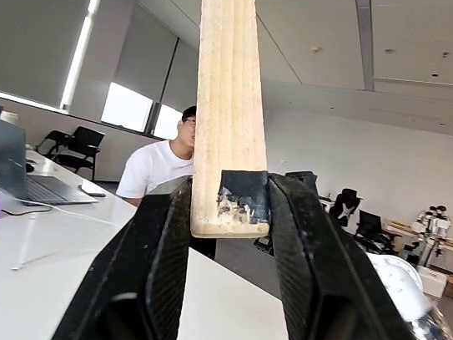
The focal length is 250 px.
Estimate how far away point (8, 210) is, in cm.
70.6
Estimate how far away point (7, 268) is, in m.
0.485
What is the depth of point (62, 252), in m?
0.594
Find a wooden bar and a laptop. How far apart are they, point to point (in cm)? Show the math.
Wooden bar: pixel (229, 73), depth ≈ 11.5 cm
Laptop: pixel (19, 158), depth ≈ 75.4 cm
Offset across the image ≈ 61.0 cm
Depth offset = 75.4 - 11.5 = 63.9 cm
Straight-line distance = √(offset across the image² + depth offset²) = √(61.0² + 63.9²) = 88.3 cm
